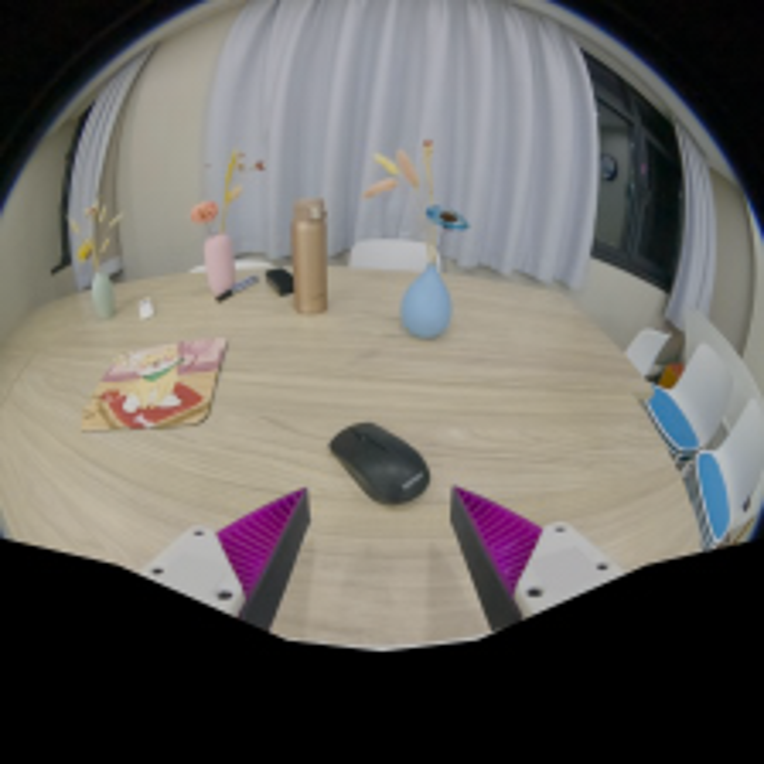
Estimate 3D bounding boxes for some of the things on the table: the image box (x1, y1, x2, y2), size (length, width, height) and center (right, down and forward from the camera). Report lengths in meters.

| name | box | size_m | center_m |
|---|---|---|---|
| black computer mouse | [331, 423, 430, 505] | [0.097, 0.057, 0.030] | [-0.003, 0.079, 0.281] |

